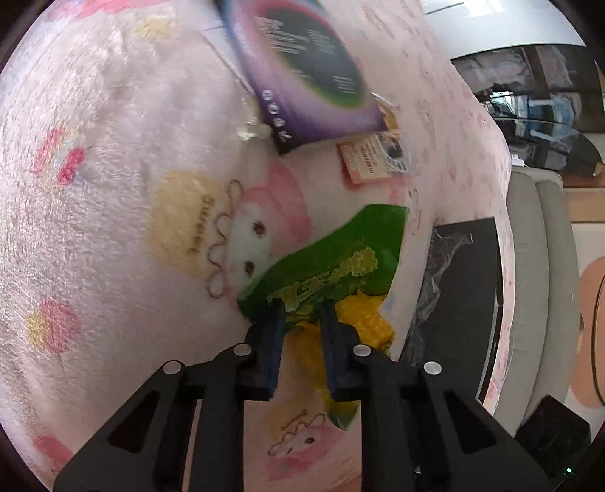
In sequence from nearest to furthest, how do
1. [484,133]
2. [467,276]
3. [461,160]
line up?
[467,276] < [461,160] < [484,133]

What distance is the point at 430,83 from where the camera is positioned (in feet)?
1.07

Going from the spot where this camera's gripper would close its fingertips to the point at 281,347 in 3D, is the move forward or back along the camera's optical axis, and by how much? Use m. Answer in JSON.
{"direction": "back", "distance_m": 0.043}

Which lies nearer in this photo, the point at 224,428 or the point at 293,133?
the point at 224,428

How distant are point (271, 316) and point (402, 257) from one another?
0.15m

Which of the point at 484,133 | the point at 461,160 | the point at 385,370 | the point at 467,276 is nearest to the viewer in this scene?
the point at 385,370

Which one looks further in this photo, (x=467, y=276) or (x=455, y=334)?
(x=467, y=276)

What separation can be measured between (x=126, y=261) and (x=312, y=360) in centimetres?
10.2

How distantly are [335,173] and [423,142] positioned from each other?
203 millimetres

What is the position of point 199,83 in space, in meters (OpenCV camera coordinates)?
(-0.047, -0.075, 0.080)

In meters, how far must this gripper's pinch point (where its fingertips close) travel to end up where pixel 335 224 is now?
0.06

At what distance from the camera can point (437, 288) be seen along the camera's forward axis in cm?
24.5

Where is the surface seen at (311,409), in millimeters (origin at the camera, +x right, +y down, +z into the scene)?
(7, 112, 132)

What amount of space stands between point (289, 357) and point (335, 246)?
0.07 meters

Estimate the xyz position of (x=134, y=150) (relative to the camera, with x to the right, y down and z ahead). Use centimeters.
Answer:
(-6.3, -3.7, 6.6)

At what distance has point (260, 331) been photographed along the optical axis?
9.1cm

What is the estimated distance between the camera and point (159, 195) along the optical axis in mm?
75

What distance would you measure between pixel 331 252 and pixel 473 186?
2.116 ft

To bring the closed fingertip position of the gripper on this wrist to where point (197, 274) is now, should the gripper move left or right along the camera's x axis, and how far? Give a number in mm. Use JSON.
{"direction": "left", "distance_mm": 42}

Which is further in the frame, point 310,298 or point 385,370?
point 310,298

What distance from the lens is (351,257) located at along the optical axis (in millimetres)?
120

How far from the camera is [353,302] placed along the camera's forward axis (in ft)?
0.42

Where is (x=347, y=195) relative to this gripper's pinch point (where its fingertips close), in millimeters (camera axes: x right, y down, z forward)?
(32, -69, 21)

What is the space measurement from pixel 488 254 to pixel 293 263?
257 mm

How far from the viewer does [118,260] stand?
6.5cm

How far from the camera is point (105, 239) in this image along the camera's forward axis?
0.199 ft

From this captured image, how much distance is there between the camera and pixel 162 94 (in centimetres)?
6.9
